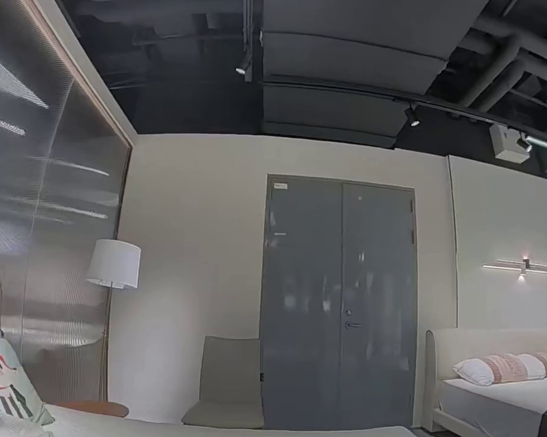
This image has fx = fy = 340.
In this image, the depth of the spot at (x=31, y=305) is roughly 5.5 ft.
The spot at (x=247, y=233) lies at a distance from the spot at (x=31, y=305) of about 6.1 ft.
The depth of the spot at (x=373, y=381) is 8.7 ft.
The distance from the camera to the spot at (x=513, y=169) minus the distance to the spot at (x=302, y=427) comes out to 2.9 ft.
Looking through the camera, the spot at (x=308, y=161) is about 10.8 ft away.
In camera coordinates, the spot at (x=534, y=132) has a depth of 8.3 ft.
